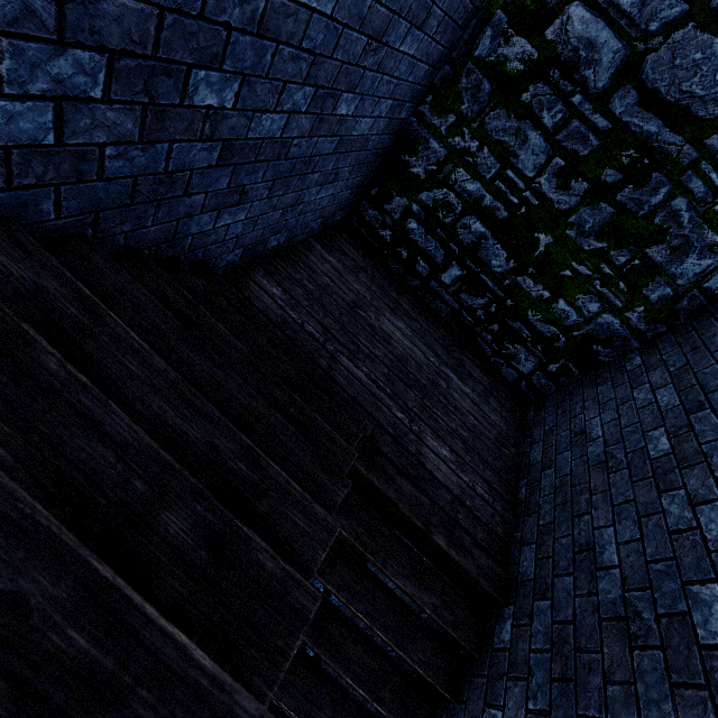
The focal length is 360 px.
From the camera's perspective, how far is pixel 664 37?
3201mm

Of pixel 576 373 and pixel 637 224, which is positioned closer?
pixel 637 224

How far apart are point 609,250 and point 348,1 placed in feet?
12.1

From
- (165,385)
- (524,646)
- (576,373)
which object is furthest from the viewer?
(576,373)

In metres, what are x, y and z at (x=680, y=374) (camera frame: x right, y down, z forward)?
(3.25, 0.15, 3.63)

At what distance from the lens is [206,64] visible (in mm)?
1708

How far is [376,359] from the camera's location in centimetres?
411

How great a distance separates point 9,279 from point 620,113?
16.3 ft

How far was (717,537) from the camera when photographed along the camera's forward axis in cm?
234

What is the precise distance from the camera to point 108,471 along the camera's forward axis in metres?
1.06

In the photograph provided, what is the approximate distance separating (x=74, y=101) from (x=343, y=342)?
2861mm

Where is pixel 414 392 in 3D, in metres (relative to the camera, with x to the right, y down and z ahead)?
(0.65, 0.39, 4.18)

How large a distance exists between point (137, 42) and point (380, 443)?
3095 millimetres

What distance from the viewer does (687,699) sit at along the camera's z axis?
191cm

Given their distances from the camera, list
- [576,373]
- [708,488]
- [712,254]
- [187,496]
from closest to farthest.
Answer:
[187,496] → [708,488] → [712,254] → [576,373]

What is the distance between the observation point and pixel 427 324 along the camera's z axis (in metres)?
5.18

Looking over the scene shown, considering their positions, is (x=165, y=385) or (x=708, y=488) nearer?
(x=165, y=385)

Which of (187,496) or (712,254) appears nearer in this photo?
(187,496)

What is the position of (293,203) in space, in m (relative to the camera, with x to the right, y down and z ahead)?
(-0.66, -1.56, 3.60)

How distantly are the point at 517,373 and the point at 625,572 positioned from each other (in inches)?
122

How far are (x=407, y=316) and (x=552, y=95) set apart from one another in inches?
111

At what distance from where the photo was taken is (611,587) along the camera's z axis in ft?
8.61

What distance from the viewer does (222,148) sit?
222 centimetres
